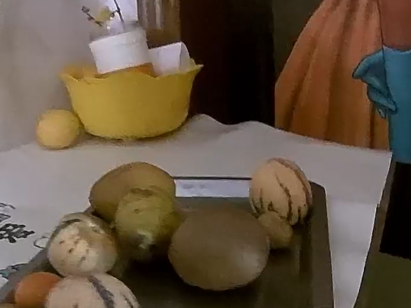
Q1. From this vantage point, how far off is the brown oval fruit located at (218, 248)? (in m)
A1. approximately 0.284 m

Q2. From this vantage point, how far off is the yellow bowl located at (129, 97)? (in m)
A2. approximately 0.608 m

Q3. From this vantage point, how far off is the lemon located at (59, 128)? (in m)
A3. approximately 0.631 m

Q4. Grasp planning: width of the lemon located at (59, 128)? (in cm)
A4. approximately 6.4 cm

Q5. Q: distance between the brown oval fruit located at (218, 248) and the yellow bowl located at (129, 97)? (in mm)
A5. approximately 372 mm

